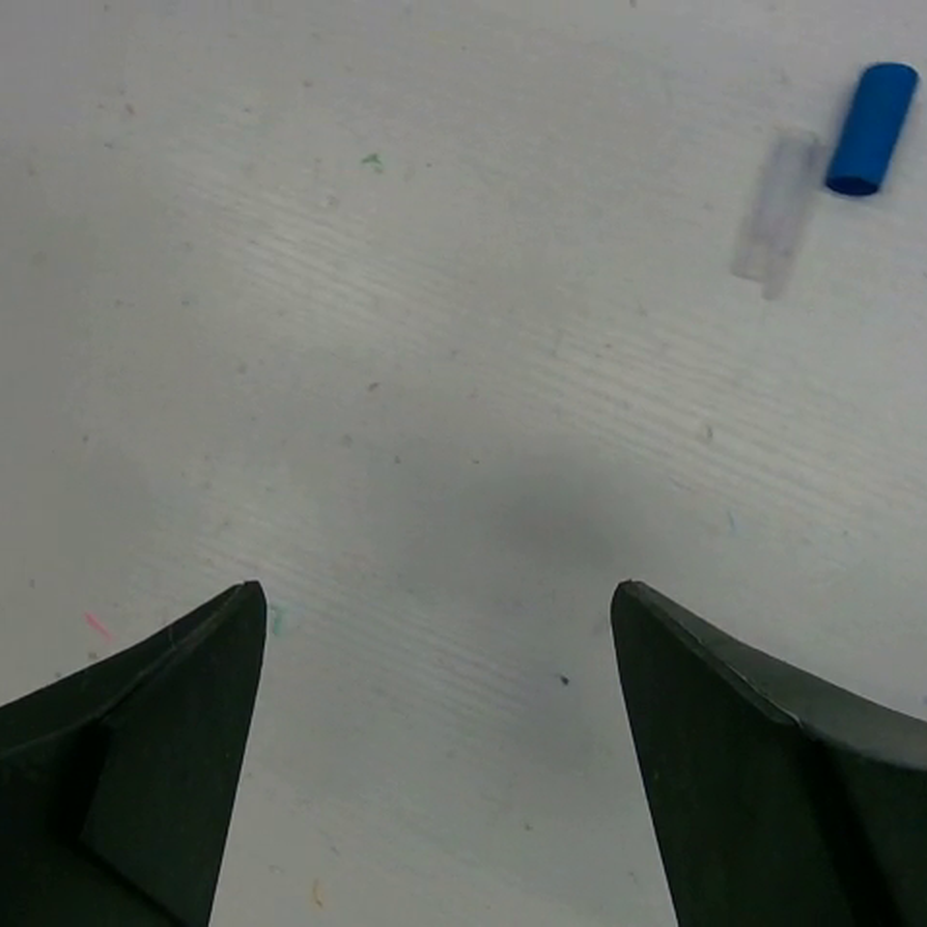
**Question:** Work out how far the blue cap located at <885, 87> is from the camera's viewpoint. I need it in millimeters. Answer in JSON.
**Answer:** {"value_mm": 200}

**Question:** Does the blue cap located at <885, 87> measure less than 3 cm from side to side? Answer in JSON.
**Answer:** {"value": true}

